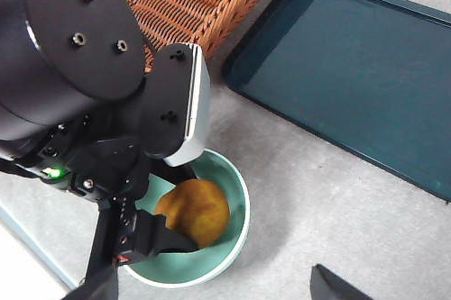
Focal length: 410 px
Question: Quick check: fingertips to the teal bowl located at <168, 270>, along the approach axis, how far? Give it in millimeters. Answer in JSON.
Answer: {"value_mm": 181}

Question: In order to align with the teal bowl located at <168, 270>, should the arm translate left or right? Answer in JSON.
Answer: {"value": "left"}

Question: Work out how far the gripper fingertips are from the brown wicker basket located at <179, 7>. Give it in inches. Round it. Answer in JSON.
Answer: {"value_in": 17}

